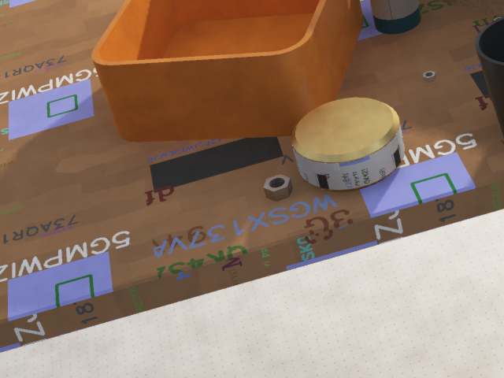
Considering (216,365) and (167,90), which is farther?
(216,365)

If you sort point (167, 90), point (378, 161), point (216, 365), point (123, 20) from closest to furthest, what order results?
point (378, 161) < point (167, 90) < point (123, 20) < point (216, 365)

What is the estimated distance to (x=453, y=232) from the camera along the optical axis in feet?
6.095

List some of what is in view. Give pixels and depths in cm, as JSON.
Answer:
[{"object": "can", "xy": [348, 144], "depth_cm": 94.3}, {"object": "bin", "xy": [224, 80], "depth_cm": 101.6}]

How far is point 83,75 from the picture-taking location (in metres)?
1.200

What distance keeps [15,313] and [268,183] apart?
0.216m

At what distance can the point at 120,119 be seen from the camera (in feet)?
3.523

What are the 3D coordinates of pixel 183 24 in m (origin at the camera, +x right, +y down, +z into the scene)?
(-0.068, -0.162, 1.226)

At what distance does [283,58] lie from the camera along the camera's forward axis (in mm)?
990

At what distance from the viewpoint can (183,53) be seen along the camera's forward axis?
3.882ft

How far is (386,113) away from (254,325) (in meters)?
0.872

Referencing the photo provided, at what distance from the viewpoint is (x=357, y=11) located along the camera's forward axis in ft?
3.736

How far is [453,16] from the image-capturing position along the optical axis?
1.131m

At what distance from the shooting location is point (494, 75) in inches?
35.59

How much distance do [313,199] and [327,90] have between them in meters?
0.124

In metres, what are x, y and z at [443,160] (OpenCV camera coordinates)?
(0.147, -0.022, 0.959)

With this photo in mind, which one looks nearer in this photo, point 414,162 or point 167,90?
point 414,162

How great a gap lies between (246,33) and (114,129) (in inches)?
6.71
